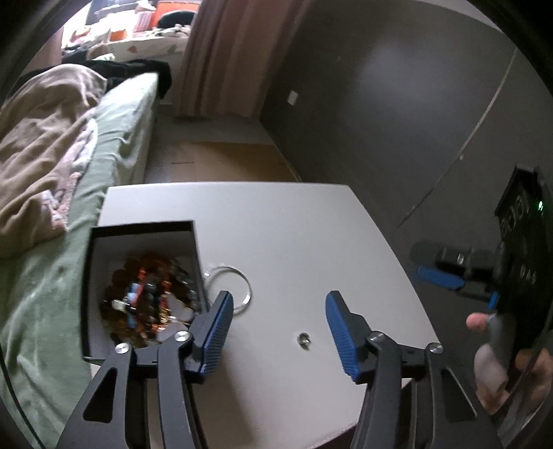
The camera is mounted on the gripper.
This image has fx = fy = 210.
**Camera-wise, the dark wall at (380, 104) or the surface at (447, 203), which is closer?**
The surface at (447, 203)

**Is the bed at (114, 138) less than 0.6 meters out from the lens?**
Yes

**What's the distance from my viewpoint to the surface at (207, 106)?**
1232 millimeters

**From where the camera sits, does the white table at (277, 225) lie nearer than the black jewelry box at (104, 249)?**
No

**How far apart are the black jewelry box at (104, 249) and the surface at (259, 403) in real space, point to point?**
199 millimeters

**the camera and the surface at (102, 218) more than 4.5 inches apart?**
Yes

